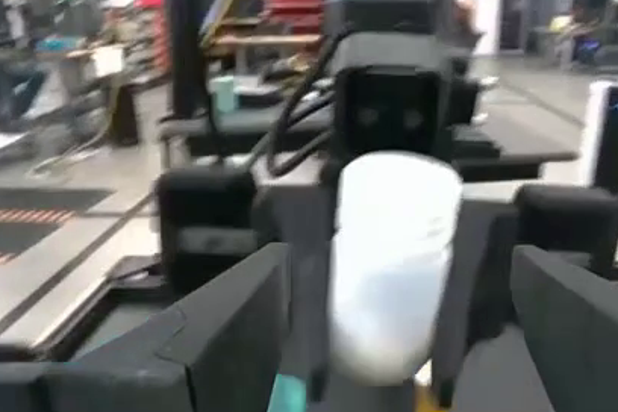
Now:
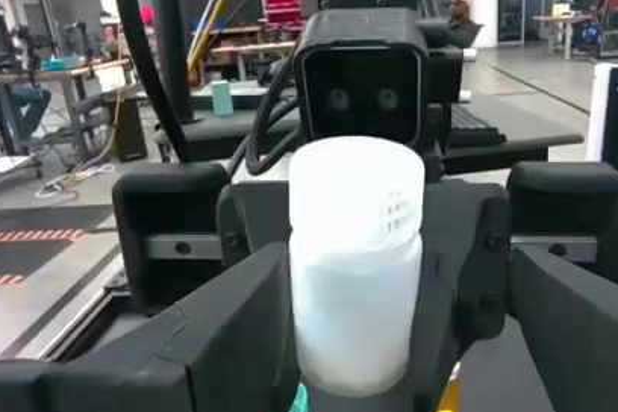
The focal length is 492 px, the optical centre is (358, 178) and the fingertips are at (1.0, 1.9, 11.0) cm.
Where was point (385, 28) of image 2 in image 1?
[414, 55]
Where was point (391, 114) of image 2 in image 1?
[413, 131]
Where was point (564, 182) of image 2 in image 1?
[563, 205]
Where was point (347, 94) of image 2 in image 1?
[377, 113]
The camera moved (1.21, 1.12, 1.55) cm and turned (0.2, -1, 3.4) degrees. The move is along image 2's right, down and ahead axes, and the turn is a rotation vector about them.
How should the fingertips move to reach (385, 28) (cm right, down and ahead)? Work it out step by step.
Same point in image 1: (414, 55)
Lens distortion: small
With the camera's turn undone = (414, 55) rotated by (-0.2, 1, -3.4) degrees = (415, 53)
Disparity in x = 415 − 385 = 30 px
Pixels from centre = 415 − 358 = 57 px
Depth = (focal length × move right − pixels from centre × move ahead) ÷ disparity = (492 × 1.21 − 57 × 1.55) ÷ 30 = (595.32 − 88.35) ÷ 30 = 506.97 ÷ 30 = 16.9 cm
Right of the camera = (x − centre x) × depth ÷ focal length = (385 − 358) × 16.9 ÷ 492 = 0.9 cm
Down from the camera = (y − centre y) × depth ÷ focal length = (28 − 178) × 16.9 ÷ 492 = -5.2 cm
From the fingertips = (right, down, depth) − fingertips = (0.9, -5.2, 16.9) − (1.0, 1.9, 11.0) = (-0.1, -7.1, 5.9) cm
Between the fingers? no
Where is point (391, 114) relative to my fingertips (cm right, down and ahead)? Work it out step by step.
Same point in image 1: (413, 131)
Lens distortion: small
With the camera's turn undone = (413, 131) rotated by (-0.2, 1, -3.4) degrees = (419, 129)
Disparity in x = 419 − 391 = 28 px
Pixels from centre = 419 − 358 = 61 px
Depth = (focal length × move right − pixels from centre × move ahead) ÷ disparity = (492 × 1.21 − 61 × 1.55) ÷ 28 = (595.32 − 94.55) ÷ 28 = 500.77 ÷ 28 = 17.9 cm
Right of the camera = (x − centre x) × depth ÷ focal length = (391 − 358) × 17.9 ÷ 492 = 1.2 cm
Down from the camera = (y − centre y) × depth ÷ focal length = (114 − 178) × 17.9 ÷ 492 = -2.3 cm
From the fingertips = (right, down, depth) − fingertips = (1.2, -2.3, 17.9) − (1.0, 1.9, 11.0) = (0.2, -4.2, 6.9) cm
Between the fingers? no
